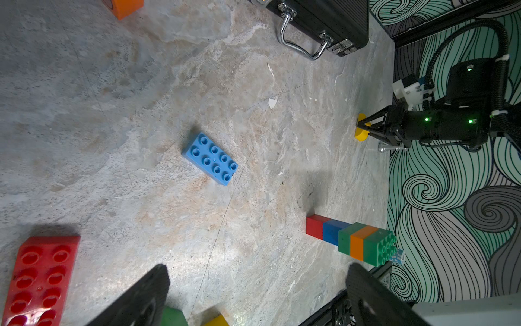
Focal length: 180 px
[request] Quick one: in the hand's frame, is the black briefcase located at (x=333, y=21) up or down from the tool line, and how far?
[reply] Up by 0.154 m.
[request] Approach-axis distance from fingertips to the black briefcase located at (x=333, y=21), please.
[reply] 0.315 m.
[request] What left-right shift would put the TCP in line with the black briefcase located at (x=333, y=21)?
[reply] Right by 0.129 m.
